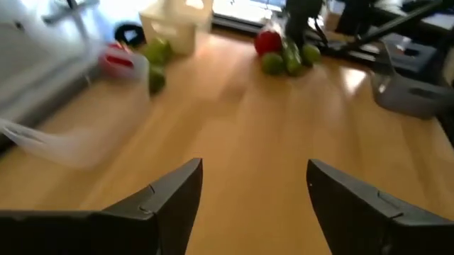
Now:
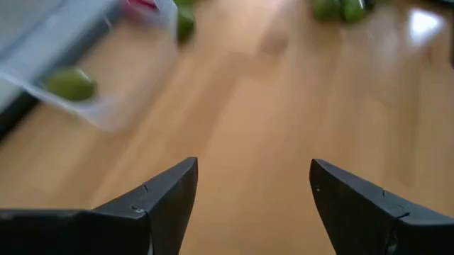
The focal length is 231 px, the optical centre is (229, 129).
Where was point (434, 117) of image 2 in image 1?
[372, 143]
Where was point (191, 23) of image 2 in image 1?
[162, 78]
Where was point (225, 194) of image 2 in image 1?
[195, 220]
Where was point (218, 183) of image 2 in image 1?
hidden
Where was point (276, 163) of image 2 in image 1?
[241, 188]
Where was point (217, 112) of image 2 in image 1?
[185, 147]
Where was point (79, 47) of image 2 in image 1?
[59, 99]
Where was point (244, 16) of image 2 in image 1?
[207, 73]
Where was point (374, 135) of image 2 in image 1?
[325, 159]
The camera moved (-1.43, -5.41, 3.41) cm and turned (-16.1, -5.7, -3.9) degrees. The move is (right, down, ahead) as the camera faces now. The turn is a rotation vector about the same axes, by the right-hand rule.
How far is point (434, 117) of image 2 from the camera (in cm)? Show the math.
In image 1: (372, 143)
Lens distortion: small
Corrected for the turn = (372, 143) rotated by (16.1, 5.7, 3.9) degrees = (410, 87)
Parallax in y = 87 - 117 = -30 px
Pixels from centre = 87 - 129 = -42 px
Depth = (focal length * move down - pixels from centre * move ahead) / parallax = (231 * (-5.41) - (-42) * 3.41) / (-30) = (-1249.71 - (-143.22)) / (-30) = -1106.49 / (-30) = 36.9 cm
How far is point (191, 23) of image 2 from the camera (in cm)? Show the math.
In image 1: (162, 78)
Lens distortion: small
Corrected for the turn = (162, 78) rotated by (16.1, 5.7, 3.9) degrees = (187, 1)
Parallax in y = 1 - 23 = -22 px
Pixels from centre = 1 - 129 = -128 px
Depth = (focal length * move down - pixels from centre * move ahead) / parallax = (231 * (-5.41) - (-128) * 3.41) / (-22) = (-1249.71 - (-436.48)) / (-22) = -813.23 / (-22) = 37.0 cm
